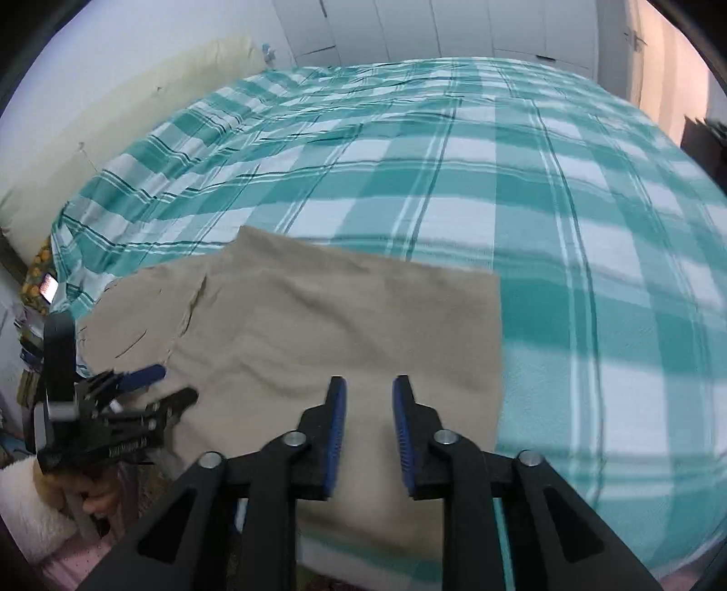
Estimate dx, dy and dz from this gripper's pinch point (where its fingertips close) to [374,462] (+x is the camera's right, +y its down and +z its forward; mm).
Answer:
(3, 51, 18)

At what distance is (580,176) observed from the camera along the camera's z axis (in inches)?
10.85

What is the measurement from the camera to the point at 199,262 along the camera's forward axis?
33.0 centimetres

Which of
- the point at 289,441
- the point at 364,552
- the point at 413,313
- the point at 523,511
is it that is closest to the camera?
the point at 523,511

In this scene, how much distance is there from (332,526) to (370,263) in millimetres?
213

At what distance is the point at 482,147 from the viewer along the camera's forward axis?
1.137 ft

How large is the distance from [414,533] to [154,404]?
8.31 inches

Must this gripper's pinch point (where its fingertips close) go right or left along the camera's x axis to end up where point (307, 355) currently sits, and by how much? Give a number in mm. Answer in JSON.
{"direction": "left", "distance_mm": 48}

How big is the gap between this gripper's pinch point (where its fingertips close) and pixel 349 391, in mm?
60

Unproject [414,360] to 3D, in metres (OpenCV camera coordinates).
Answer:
(0.033, 0.033, 0.193)

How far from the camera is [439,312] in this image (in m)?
0.210

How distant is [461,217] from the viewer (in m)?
0.275

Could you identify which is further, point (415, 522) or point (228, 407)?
point (228, 407)

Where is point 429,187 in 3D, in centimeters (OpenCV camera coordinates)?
(7.6, -15.4, 31.5)

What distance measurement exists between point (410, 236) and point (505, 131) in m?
0.318

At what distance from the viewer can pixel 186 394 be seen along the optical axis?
19.8 centimetres

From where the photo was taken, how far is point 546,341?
179 millimetres

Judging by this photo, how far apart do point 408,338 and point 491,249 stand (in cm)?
12.4

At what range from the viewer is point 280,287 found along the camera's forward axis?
251 millimetres

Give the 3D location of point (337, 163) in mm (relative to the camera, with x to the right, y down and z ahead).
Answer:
(-48, -240, 404)

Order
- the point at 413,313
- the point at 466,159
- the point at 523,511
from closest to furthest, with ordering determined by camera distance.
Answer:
the point at 523,511 → the point at 413,313 → the point at 466,159

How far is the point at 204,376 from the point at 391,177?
0.326m

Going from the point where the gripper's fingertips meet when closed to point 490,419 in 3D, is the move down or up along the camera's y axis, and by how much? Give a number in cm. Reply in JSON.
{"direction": "down", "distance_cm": 3.0}

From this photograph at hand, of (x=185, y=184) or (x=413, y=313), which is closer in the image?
(x=413, y=313)

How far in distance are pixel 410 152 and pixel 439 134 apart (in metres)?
0.078

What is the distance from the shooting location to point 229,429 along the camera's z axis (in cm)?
17.7

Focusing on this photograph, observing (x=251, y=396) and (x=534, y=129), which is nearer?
(x=251, y=396)
